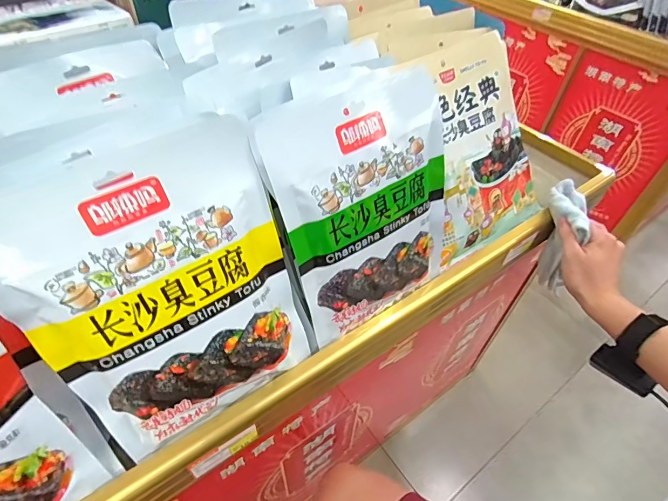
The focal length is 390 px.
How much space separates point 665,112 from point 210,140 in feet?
5.11

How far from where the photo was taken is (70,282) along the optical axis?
0.25 m

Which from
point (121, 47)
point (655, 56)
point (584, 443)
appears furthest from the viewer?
point (655, 56)

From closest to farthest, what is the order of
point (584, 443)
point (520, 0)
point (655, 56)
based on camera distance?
point (584, 443) < point (655, 56) < point (520, 0)

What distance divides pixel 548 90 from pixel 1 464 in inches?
70.63

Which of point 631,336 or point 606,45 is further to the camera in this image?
point 606,45

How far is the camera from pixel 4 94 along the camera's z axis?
0.34 meters

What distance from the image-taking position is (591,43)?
1.32 metres

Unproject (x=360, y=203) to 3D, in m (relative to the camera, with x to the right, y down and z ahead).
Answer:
(0.024, -0.042, 0.354)

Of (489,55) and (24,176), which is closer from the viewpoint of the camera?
(24,176)

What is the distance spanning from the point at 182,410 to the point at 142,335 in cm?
9.3

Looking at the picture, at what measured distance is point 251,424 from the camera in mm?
396

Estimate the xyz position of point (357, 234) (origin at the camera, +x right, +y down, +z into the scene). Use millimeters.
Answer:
(22, -15, 367)

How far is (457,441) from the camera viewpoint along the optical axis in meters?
1.08

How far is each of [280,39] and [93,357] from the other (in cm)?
36.3

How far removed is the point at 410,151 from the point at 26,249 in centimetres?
30.7

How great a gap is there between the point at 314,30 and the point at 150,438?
0.45 metres

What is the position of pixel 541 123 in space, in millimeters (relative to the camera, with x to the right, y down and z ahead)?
(845, -517, 1605)

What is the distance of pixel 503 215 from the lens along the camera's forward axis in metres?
0.57

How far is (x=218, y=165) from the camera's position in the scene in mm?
288

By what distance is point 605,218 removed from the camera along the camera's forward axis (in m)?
1.57

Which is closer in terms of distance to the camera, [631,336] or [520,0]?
[631,336]

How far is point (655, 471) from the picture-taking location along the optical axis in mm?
1035
